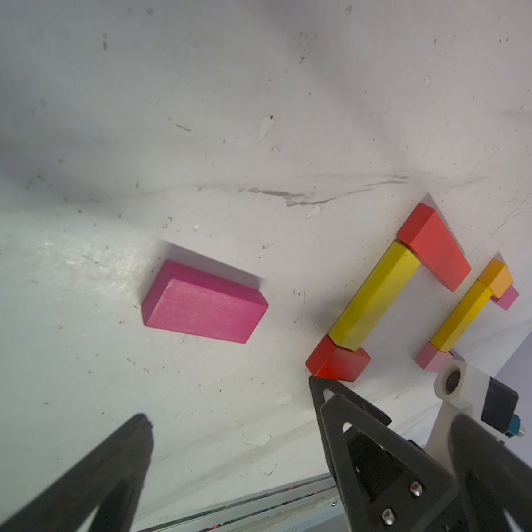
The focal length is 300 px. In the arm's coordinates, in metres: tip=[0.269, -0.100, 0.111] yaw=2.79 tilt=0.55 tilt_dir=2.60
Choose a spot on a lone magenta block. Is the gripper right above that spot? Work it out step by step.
Lone magenta block: pixel (203, 301)
Spot straight below the gripper: (220, 288)
Offset right in the image ≈ -0.010 m
Offset up in the image ≈ -0.003 m
Image right, in the arm's axes = (cos(yaw), sin(yaw)) = (cos(2.79), sin(2.79)) = (-0.939, 0.344)
Image up, in the arm's axes = (-sin(yaw), cos(yaw)) = (-0.344, -0.939)
Move = offset right × image right + offset up × image up = -0.010 × (-0.939, 0.344) + (-0.003) × (-0.344, -0.939) = (0.010, -0.001) m
New position = tip + move = (0.269, -0.100) + (0.010, -0.001) = (0.279, -0.101) m
Distance to move = √(0.010² + (-0.001)²) = 0.010 m
Lined up (within 0.02 m)? 0.010 < 0.02, so yes
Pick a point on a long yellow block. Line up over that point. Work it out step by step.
Long yellow block: pixel (375, 295)
Spot straight below the gripper: (220, 288)
Offset right in the image ≈ 0.115 m
Offset up in the image ≈ -0.052 m
Image right, in the arm's axes = (cos(yaw), sin(yaw)) = (cos(2.79), sin(2.79)) = (-0.939, 0.344)
Image up, in the arm's axes = (-sin(yaw), cos(yaw)) = (-0.344, -0.939)
Move = offset right × image right + offset up × image up = 0.115 × (-0.939, 0.344) + (-0.052) × (-0.344, -0.939) = (-0.090, 0.088) m
New position = tip + move = (0.269, -0.100) + (-0.090, 0.088) = (0.179, -0.012) m
Distance to move = √((-0.090)² + 0.088²) = 0.126 m
Lined up before the move (within 0.02 m)? 0.126 ≥ 0.02, so no
